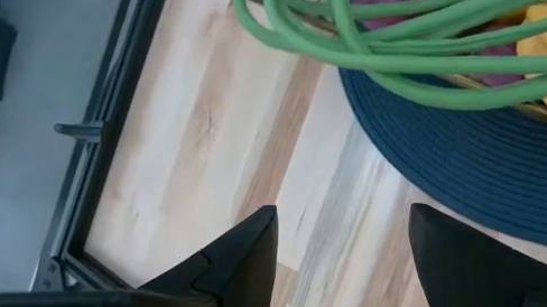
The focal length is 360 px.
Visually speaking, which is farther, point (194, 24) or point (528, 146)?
point (194, 24)

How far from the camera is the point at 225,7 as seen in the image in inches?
15.19

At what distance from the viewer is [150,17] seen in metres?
0.431

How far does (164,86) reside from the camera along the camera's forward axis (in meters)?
0.419

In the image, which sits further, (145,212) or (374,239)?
(145,212)

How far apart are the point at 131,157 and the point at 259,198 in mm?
180

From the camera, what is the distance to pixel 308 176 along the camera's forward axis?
1.035 feet

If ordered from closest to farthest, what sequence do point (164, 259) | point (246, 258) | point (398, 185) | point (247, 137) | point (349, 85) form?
point (246, 258), point (398, 185), point (349, 85), point (247, 137), point (164, 259)

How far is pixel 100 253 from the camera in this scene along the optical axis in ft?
1.450

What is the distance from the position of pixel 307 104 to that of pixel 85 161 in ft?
0.927

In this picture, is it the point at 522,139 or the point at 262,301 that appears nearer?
the point at 262,301

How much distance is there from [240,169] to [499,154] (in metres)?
0.221

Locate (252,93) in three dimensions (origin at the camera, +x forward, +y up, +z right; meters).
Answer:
(0.356, 0.058, -0.019)

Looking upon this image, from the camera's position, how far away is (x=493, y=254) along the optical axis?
0.221 ft

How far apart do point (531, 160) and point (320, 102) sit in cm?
16.8

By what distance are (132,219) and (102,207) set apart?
0.054 meters

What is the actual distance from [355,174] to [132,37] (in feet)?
1.000

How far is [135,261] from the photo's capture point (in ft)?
1.351

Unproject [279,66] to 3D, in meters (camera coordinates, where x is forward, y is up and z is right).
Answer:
(0.343, 0.081, 0.007)

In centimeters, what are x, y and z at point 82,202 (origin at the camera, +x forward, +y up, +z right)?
(44.5, -5.7, -22.2)

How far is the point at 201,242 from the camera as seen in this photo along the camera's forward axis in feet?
1.205

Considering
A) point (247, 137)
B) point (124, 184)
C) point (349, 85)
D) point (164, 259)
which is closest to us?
point (349, 85)

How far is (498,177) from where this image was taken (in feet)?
0.785
